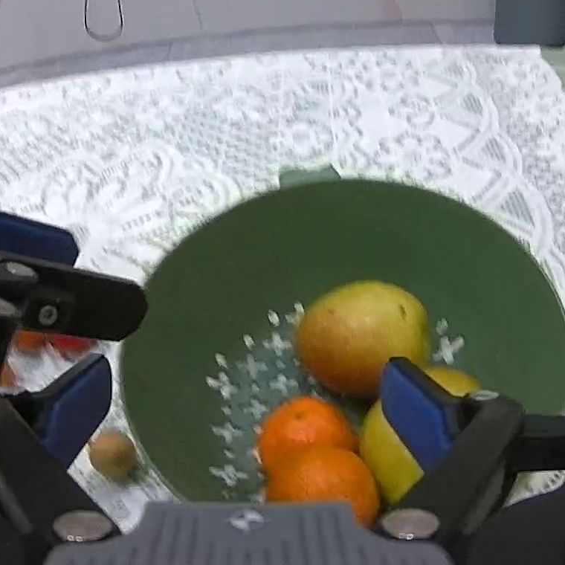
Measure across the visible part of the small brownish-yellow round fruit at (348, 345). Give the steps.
True size ≈ 6.3 cm
Endpoints: (310, 373), (415, 298)
Apparent size = √((415 − 310)² + (373 − 298)²) = 129 px
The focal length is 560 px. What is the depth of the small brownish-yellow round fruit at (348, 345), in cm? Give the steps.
Distance = focal length × true size ÷ apparent size = 560 × 6.3 ÷ 129 = 27.3 cm
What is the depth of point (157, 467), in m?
0.191
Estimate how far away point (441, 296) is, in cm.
29.6
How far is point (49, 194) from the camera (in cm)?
46.8
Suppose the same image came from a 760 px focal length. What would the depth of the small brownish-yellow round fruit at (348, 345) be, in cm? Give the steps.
Distance = focal length × true size ÷ apparent size = 760 × 6.3 ÷ 129 = 37.1 cm
